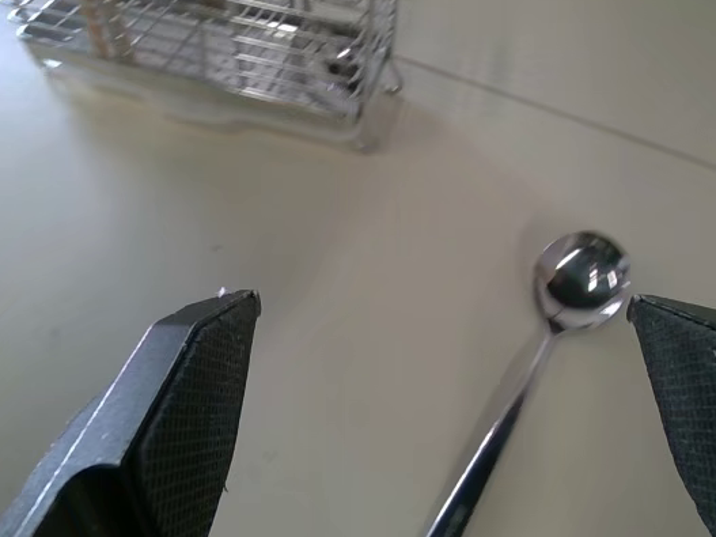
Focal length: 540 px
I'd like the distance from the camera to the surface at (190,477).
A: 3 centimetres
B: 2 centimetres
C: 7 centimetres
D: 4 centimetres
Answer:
C
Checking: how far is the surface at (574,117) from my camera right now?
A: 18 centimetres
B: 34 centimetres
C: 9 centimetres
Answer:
B
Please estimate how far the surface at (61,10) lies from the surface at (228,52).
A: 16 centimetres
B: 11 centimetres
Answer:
B
